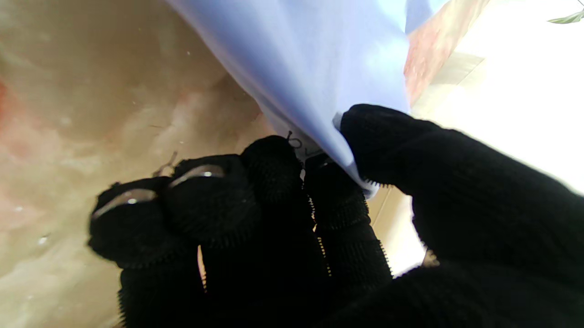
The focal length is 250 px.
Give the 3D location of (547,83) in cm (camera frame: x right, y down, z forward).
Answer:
(49.4, -15.7, 47.6)

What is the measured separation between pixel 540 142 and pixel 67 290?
24.31 inches

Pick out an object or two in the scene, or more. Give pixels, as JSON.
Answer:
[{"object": "shirt", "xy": [310, 58]}]

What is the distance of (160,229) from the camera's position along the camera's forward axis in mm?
65

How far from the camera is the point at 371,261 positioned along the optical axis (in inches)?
3.56

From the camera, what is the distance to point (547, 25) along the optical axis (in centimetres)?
56.4

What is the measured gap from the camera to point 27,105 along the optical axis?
0.095 m

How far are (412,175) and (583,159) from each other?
516 millimetres

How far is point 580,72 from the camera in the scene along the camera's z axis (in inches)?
18.42

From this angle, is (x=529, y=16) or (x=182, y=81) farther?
(x=529, y=16)

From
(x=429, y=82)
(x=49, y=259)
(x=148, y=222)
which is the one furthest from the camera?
(x=429, y=82)

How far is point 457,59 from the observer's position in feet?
1.889

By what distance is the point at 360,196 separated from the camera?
0.101m

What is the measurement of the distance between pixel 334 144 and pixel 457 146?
0.114ft

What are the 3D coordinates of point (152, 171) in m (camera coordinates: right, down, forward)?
(-0.083, 0.004, 0.145)

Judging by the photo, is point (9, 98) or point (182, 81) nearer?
point (9, 98)

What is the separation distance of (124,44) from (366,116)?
11.1 cm

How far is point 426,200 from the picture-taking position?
0.064 meters
